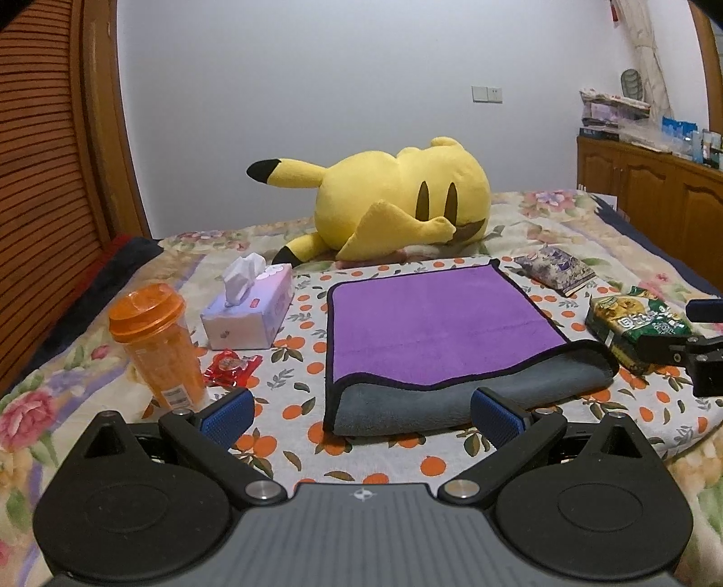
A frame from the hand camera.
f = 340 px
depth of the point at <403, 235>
2.0 feet
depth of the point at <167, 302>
0.9 feet
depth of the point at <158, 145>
4.8 feet
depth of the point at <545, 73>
4.4 feet
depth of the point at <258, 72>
4.3 feet
